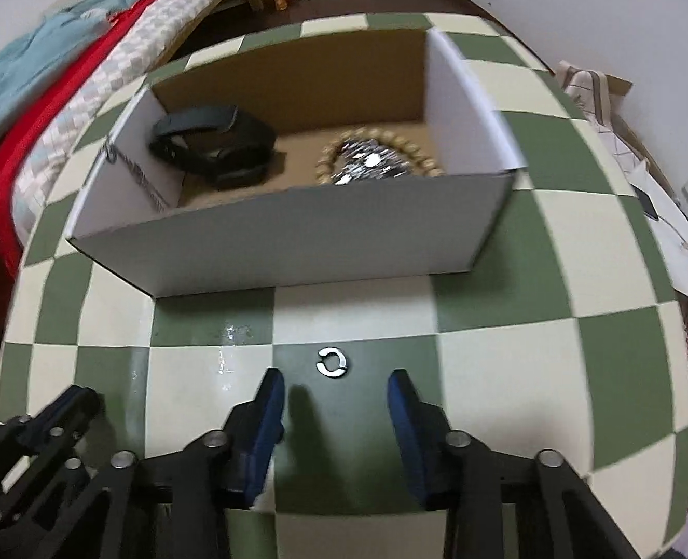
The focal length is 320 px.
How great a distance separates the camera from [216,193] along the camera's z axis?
189 mm

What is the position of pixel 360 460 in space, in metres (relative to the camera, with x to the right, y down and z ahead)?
(0.008, 0.076, 0.120)

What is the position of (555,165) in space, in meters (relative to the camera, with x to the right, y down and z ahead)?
(0.142, -0.078, 0.171)

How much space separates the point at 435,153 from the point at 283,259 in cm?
11.6

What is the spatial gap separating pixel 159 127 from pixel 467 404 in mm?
217

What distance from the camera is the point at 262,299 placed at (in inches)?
6.15

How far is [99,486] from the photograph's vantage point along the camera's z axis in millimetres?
45

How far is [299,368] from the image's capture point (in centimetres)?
14.0

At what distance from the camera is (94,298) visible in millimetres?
174

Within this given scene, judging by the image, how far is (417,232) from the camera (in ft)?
0.380

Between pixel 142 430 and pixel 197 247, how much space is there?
0.354ft

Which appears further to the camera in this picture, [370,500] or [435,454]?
[370,500]

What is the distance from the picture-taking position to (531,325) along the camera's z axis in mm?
134

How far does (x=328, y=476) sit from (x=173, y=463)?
0.261ft

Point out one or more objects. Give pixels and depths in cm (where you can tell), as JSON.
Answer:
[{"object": "small silver open ring", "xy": [331, 360]}, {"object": "white cardboard box", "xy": [285, 239], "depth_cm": 11.7}, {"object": "green-and-cream checkered table", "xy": [519, 358], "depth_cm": 12.9}, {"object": "beaded bracelet", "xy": [420, 159]}, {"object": "black wristband", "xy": [214, 144], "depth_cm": 20.0}]

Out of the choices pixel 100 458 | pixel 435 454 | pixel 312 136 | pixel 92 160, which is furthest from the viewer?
pixel 92 160

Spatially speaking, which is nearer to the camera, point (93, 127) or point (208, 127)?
point (208, 127)

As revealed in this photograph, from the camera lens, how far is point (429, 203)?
0.326 ft
